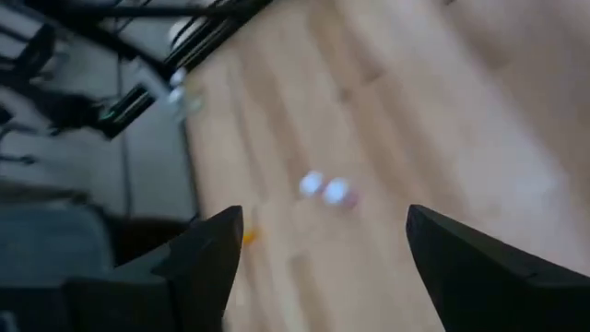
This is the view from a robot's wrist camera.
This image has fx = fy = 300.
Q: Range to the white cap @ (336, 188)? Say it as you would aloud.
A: thirty-seven centimetres
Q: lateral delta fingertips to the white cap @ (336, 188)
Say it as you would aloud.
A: right by four centimetres
